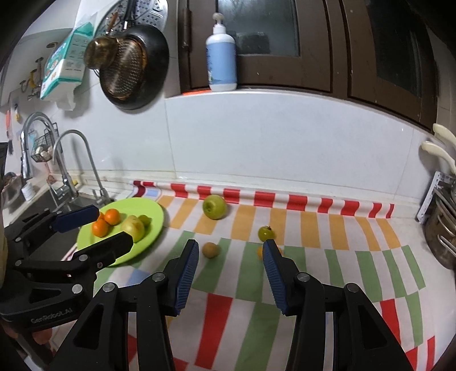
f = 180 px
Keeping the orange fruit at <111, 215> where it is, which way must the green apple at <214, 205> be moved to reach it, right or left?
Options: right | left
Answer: left
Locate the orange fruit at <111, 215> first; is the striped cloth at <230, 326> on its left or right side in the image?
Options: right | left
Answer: right
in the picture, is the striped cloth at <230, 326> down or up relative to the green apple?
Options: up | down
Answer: down
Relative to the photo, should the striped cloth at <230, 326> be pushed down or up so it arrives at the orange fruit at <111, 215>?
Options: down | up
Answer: up
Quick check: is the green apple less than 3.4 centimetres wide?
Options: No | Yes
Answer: No
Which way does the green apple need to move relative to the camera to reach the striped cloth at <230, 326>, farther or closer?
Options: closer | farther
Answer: closer
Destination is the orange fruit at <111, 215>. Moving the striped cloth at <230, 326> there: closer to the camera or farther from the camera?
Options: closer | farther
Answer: farther
